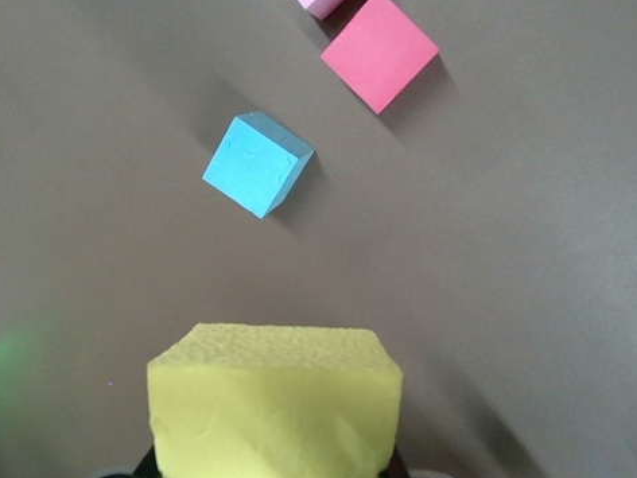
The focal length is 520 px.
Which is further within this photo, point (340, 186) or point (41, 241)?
point (41, 241)

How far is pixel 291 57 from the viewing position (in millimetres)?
445

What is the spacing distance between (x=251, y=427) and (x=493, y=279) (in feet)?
1.250

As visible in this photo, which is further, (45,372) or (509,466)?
(45,372)

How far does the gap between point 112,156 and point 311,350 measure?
16.66 inches

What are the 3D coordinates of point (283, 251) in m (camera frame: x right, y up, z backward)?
(-0.033, -0.012, -0.495)

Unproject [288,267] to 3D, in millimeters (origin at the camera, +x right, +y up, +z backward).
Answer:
(-28, -28, -499)

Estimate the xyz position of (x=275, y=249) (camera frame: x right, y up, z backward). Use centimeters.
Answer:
(-4.1, -1.1, -49.6)

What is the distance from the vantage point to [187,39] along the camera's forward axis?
1.503 feet

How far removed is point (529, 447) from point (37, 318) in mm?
542

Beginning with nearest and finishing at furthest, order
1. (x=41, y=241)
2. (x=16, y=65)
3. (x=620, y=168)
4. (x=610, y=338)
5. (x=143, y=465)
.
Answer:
(x=143, y=465)
(x=620, y=168)
(x=610, y=338)
(x=16, y=65)
(x=41, y=241)

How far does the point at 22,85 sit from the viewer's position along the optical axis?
1.646 ft

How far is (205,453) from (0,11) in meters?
0.521

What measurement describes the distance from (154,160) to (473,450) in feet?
1.387

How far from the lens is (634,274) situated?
0.437 metres

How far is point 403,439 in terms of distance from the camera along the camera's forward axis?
0.527 m

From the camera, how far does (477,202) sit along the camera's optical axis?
447 mm

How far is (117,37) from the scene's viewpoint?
18.49 inches

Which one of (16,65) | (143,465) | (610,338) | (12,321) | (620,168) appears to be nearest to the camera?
(143,465)

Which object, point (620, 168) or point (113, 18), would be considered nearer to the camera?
point (620, 168)

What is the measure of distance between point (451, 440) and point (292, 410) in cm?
44.8

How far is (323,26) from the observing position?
1.420ft

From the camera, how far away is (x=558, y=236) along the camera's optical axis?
17.34 inches
